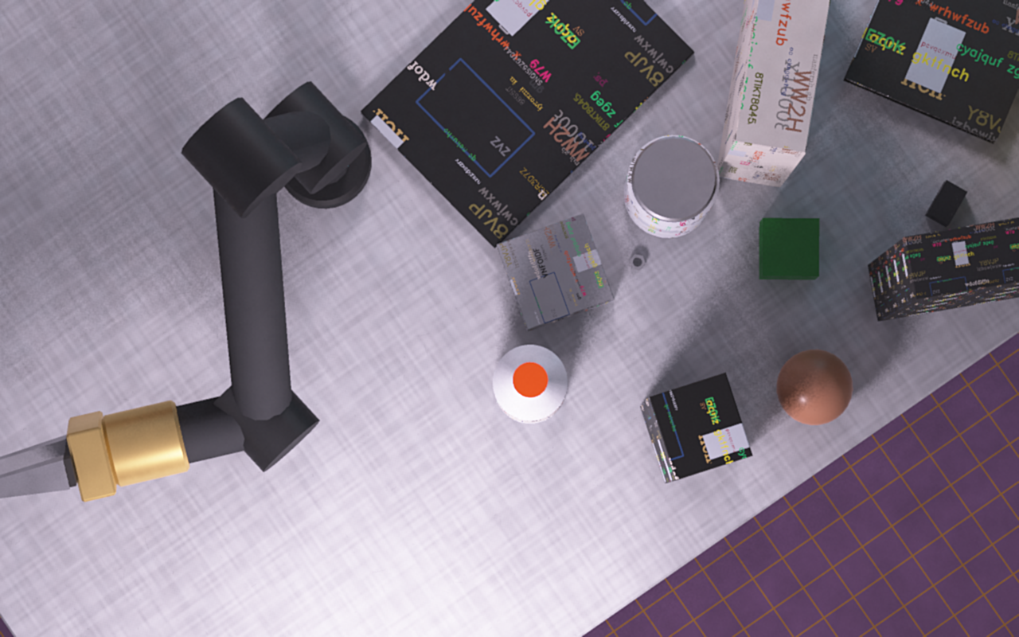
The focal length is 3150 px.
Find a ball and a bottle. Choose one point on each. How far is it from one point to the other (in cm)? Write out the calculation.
Ball: at (814, 387), depth ~ 272.7 cm
Bottle: at (530, 384), depth ~ 264.9 cm
Difference in the image plane ~ 24.7 cm
Depth difference = 272.7 - 264.9 = 7.8 cm
Distance = sqrt(difference in the image plane**2 + depth difference**2) = sqrt(24.7**2 + 7.8**2) = 25.9 cm
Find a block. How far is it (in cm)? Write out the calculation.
Location: (946, 203)
Opposite edges: (936, 221), (956, 185)
Size in the image = sqrt((956 - 936)**2 + (221 - 185)**2) = 41 px
Actual size ~ 3.6 cm
Distance from the camera = focal length * actual size / size in the image = 3150 * 3.6 / 41 = 276.6 cm
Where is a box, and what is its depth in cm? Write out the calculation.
Location: (555, 272)
Opposite edges: (539, 228), (571, 315)
Size in the image = sqrt((571 - 539)**2 + (315 - 228)**2) = 93 px
Actual size ~ 8.2 cm
Distance from the camera = focal length * actual size / size in the image = 3150 * 8.2 / 93 = 277.7 cm
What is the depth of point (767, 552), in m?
3.498
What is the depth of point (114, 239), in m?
2.807
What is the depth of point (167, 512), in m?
2.790
